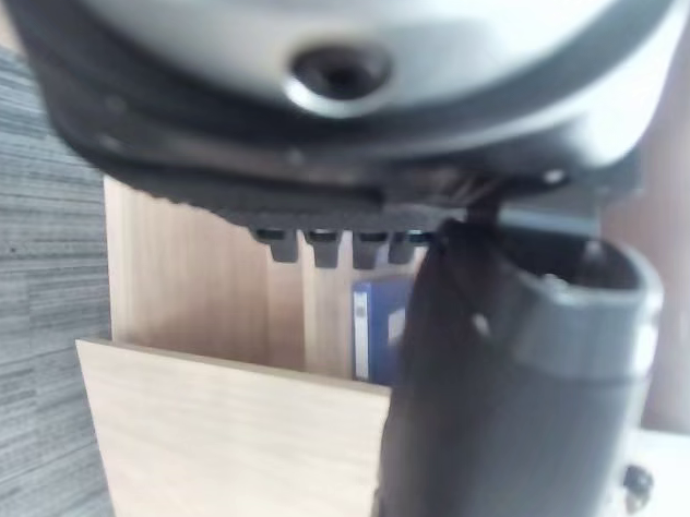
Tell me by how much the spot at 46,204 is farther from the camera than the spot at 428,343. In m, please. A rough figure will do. About 0.51 metres.
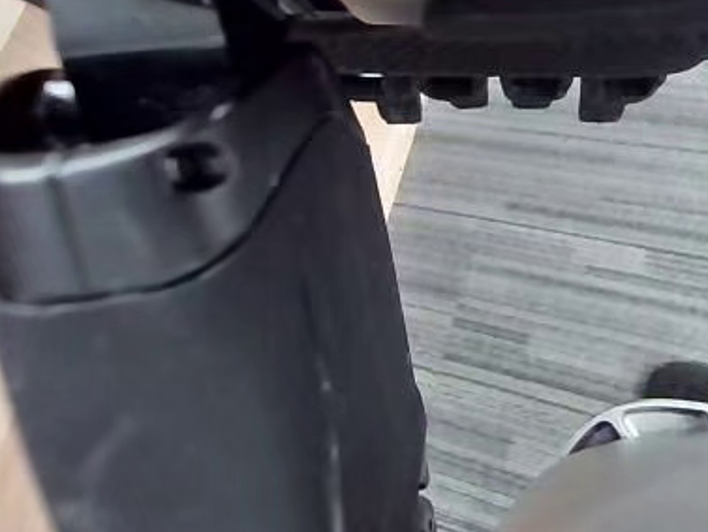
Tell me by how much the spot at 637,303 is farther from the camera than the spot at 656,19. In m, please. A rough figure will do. About 0.49 metres.
